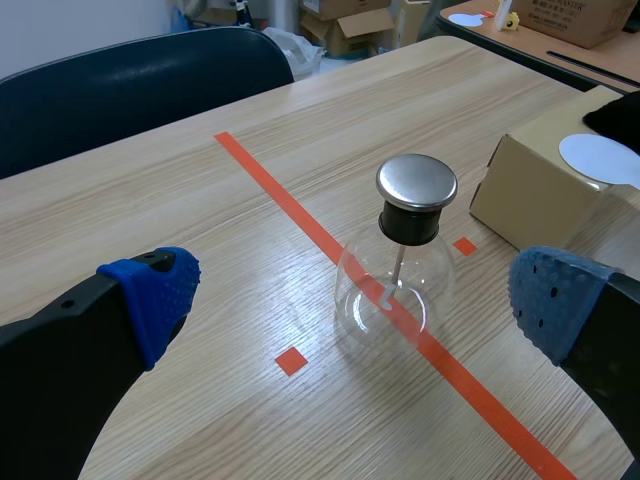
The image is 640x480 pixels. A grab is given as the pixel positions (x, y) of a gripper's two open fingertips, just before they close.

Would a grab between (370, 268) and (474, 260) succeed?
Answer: No

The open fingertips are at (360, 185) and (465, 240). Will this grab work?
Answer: Yes

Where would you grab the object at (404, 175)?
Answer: [[355, 201], [461, 226]]

